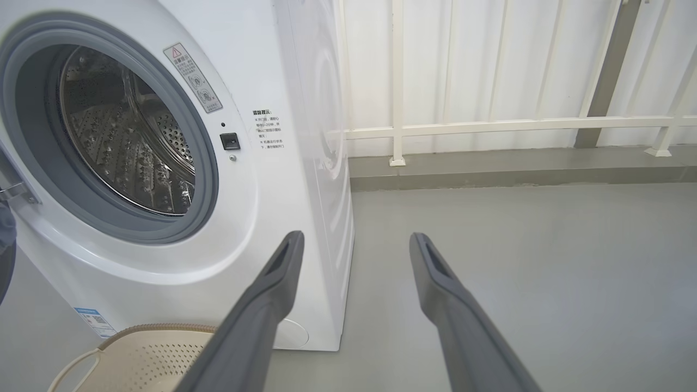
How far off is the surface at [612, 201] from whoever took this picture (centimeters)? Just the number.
86.4
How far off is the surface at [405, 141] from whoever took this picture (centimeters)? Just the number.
115.3
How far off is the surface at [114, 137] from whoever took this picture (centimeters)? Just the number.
52.6
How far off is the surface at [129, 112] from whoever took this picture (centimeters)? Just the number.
57.4
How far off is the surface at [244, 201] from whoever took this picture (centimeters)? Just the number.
37.7
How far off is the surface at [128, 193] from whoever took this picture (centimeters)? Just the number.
50.0
